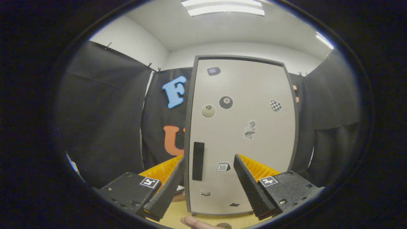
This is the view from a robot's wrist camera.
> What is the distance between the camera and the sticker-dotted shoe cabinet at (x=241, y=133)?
Approximately 286 millimetres.
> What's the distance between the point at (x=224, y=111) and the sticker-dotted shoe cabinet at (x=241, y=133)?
Approximately 88 millimetres.
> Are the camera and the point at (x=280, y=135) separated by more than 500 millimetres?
Nope.
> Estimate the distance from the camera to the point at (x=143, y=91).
Approximately 936 millimetres.
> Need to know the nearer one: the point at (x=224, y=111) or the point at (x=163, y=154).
The point at (x=224, y=111).
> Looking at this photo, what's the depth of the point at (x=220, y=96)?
Approximately 309 millimetres.
